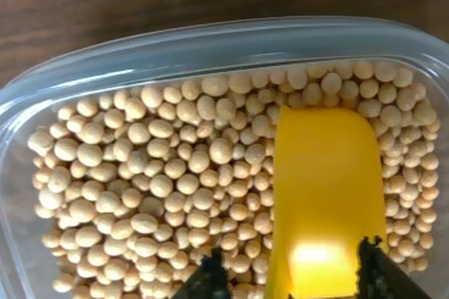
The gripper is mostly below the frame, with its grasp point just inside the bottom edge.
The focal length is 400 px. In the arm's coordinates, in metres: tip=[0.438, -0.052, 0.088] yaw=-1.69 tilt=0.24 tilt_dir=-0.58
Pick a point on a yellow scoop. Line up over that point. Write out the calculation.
Yellow scoop: at (330, 211)
Going straight down, the gripper lands at: (274, 254)
Error right in the image ~ 0.017 m
Error up in the image ~ 0.012 m
Image right, in the arm's axes = (cos(yaw), sin(yaw)) = (cos(-1.69), sin(-1.69)) = (-0.119, -0.993)
Image up, in the arm's axes = (-sin(yaw), cos(yaw)) = (0.993, -0.119)
Move = error right * image right + error up * image up = 0.017 * (-0.119, -0.993) + 0.012 * (0.993, -0.119) = (0.010, -0.018) m
Target = tip + move = (0.438, -0.052) + (0.010, -0.018) = (0.448, -0.070) m
Distance to move = sqrt(0.010**2 + (-0.018)**2) = 0.021 m
Lined up before moving (within 0.02 m)? 0.021 >= 0.02, so no
